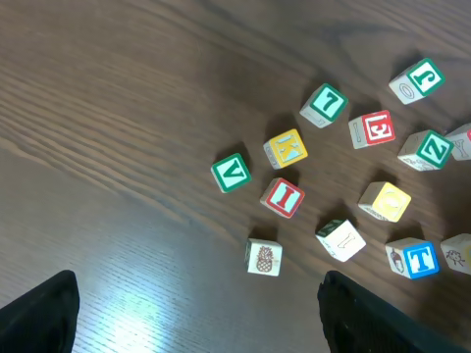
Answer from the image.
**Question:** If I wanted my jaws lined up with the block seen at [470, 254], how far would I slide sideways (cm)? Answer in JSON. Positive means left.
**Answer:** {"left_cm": -26.8}

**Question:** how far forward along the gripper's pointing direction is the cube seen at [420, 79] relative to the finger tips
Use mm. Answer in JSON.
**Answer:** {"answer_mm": 257}

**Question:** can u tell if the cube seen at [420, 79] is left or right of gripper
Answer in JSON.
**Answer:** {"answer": "right"}

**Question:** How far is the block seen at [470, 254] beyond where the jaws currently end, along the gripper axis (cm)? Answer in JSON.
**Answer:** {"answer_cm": 17.3}

